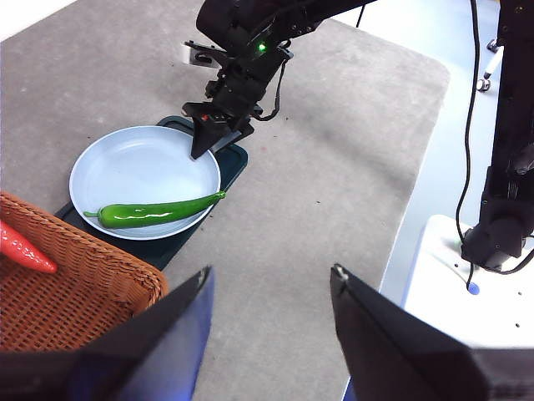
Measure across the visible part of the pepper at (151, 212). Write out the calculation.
True size ≈ 14.8 cm
Opposite edges: (98, 219), (213, 204)
Size in pixels = √((213 − 98)² + (219 − 204)²) = 116 px
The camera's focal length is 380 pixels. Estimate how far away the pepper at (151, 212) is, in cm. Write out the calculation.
Distance = focal length × true size ÷ size in pixels = 380 × 14.8 ÷ 116 = 48.5 cm
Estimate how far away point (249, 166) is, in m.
0.608
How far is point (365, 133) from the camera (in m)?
0.691
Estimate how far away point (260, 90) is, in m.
0.505
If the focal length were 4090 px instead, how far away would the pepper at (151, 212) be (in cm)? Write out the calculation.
Distance = focal length × true size ÷ size in pixels = 4090 × 14.8 ÷ 116 = 521.8 cm
